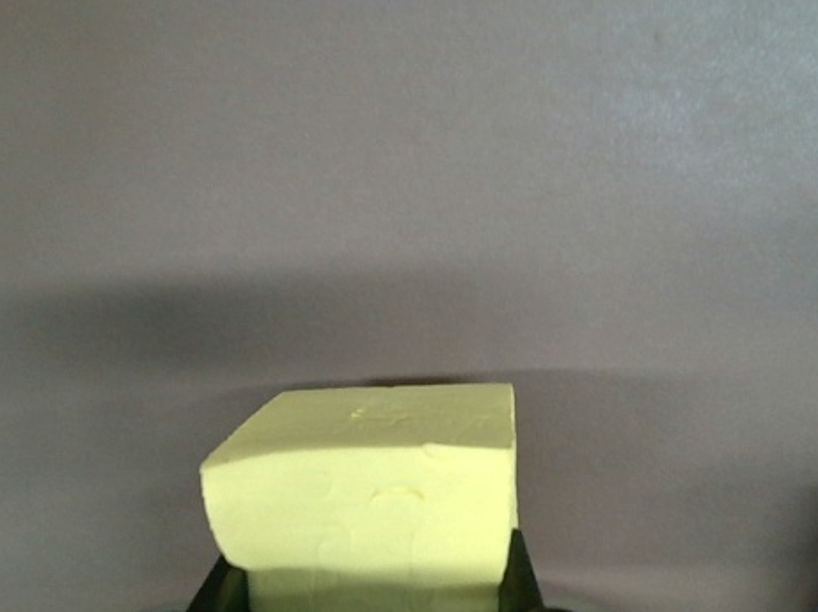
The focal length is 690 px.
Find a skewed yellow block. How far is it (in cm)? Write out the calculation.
Pixel: (361, 501)
Opposite edges: (226, 557), (504, 557)
Size in pixels = 504 - 226 = 278 px
True size: about 5.7 cm
Depth = focal length * true size / size in pixels = 690 * 5.7 / 278 = 14.1 cm
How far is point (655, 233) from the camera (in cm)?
20.1
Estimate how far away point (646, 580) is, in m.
0.216
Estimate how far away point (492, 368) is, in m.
0.212
